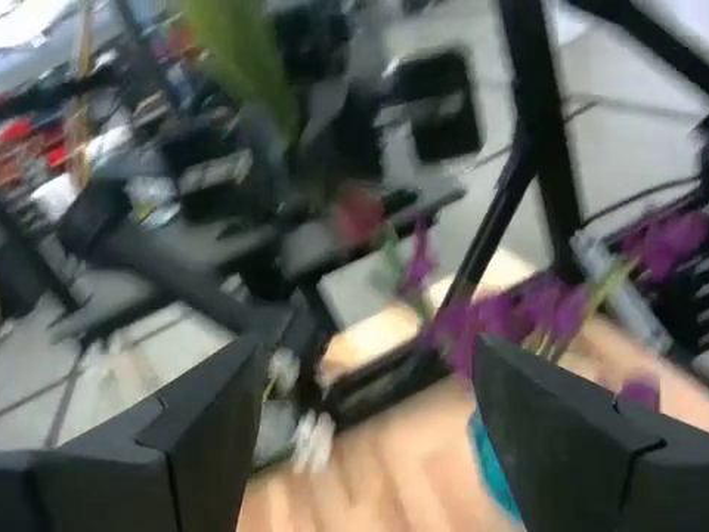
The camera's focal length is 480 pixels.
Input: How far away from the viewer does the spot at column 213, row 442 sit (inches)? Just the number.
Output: 2.8
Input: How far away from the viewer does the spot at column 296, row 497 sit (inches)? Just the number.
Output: 21.3
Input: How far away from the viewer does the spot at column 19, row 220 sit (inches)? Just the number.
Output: 30.4
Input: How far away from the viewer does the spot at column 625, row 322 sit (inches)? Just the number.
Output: 21.7
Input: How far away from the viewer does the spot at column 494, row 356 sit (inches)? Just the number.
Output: 3.8
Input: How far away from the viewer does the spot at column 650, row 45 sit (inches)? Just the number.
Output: 23.1
